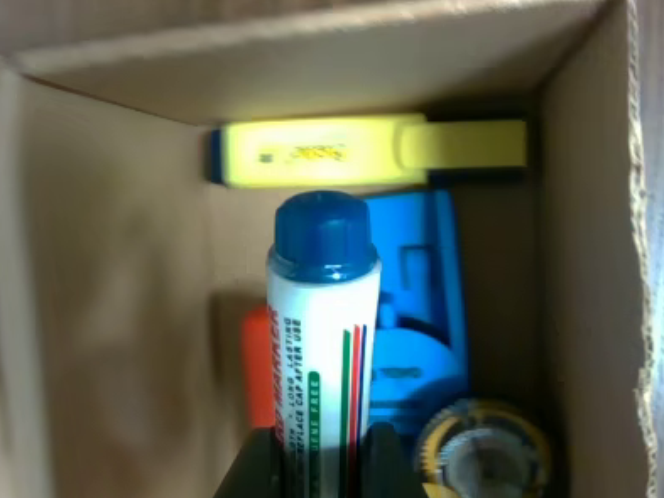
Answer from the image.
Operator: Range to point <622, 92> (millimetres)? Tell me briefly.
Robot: The camera is separated from point <622, 92> by 106 millimetres.
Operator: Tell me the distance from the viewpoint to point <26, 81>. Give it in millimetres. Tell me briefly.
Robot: Looking through the camera, point <26, 81> is about 134 millimetres away.
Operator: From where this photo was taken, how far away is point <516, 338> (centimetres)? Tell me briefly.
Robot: The estimated depth of point <516, 338> from the camera is 20.4 centimetres.
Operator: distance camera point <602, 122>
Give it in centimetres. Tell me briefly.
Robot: In this image, the depth of point <602, 122> is roughly 11.9 centimetres.
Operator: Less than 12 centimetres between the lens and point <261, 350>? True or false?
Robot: False
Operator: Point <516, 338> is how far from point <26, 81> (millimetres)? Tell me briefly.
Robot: As the crow flies, point <26, 81> to point <516, 338> is 177 millimetres.
